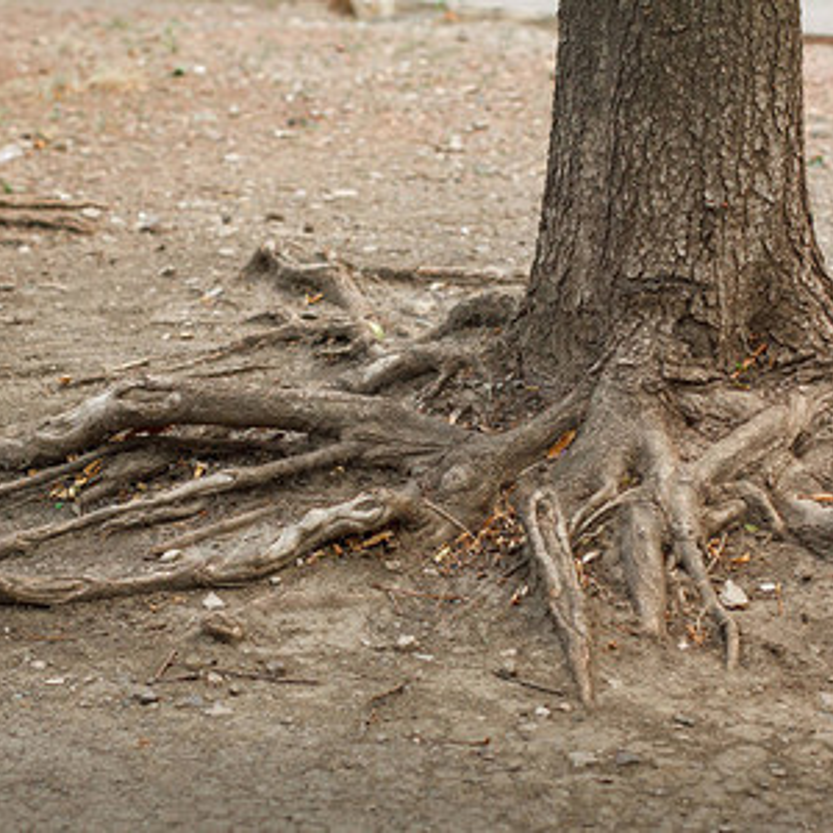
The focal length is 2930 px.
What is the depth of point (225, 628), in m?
8.547
